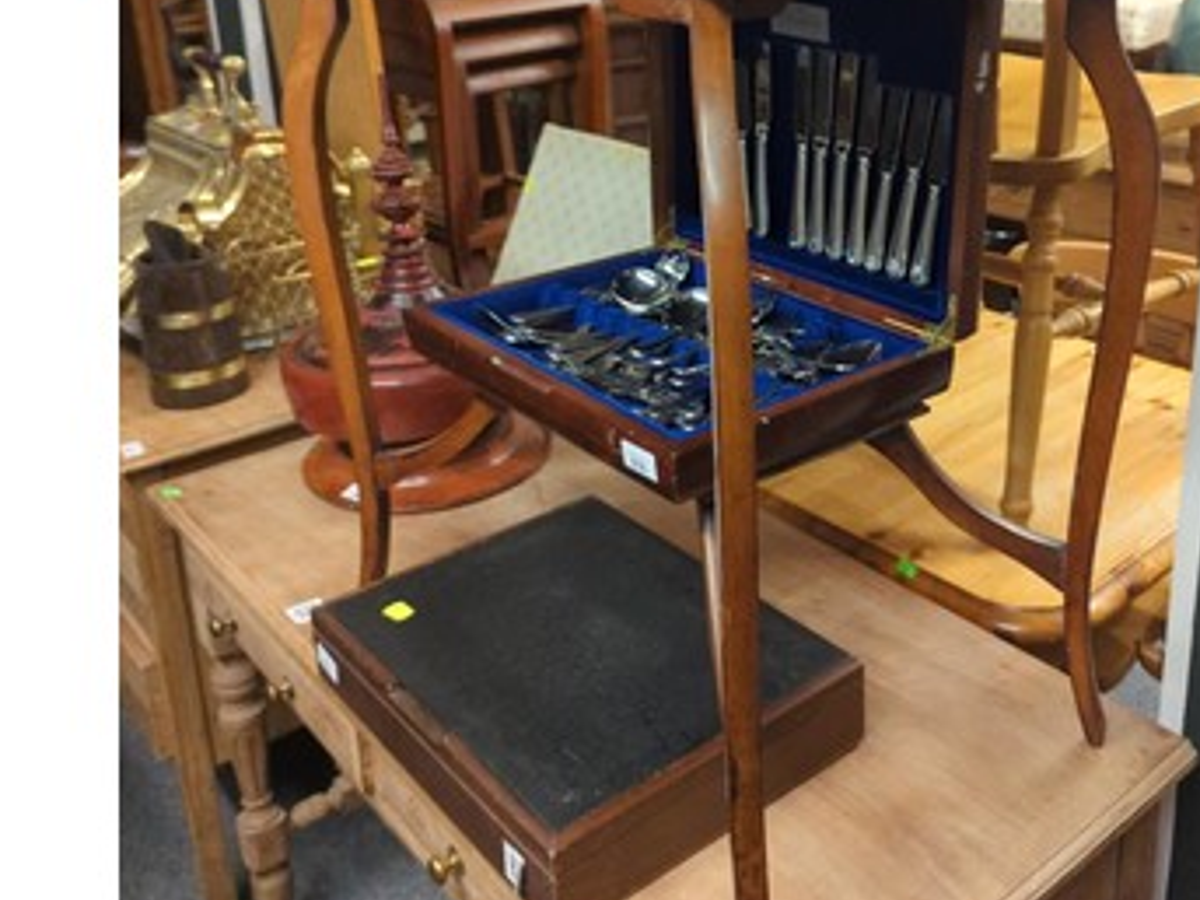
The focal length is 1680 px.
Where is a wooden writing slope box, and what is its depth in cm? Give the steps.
Location: (575, 702)
Edges: (316, 646), (848, 751)
Size in pixels = sqrt((848 - 316)^2 + (751 - 646)^2) = 542 px
Physical size ≈ 41.5 cm
Depth = focal length * physical size / size in pixels = 1680 * 41.5 / 542 = 128.6 cm
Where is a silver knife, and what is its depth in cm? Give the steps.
Location: (841, 145)
Edges: (834, 260), (851, 50)
Size in pixels = sqrt((851 - 834)^2 + (260 - 50)^2) = 211 px
Physical size ≈ 18.1 cm
Depth = focal length * physical size / size in pixels = 1680 * 18.1 / 211 = 144.1 cm
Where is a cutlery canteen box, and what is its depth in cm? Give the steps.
Location: (813, 246)
Edges: (561, 428), (995, 50)
Size in pixels = sqrt((995 - 561)^2 + (428 - 50)^2) = 576 px
Physical size ≈ 48.3 cm
Depth = focal length * physical size / size in pixels = 1680 * 48.3 / 576 = 140.9 cm
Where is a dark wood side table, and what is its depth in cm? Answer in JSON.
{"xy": [704, 1], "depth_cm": 99.6}
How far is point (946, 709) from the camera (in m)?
1.372
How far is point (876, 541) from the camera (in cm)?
160.3
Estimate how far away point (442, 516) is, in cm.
162.9
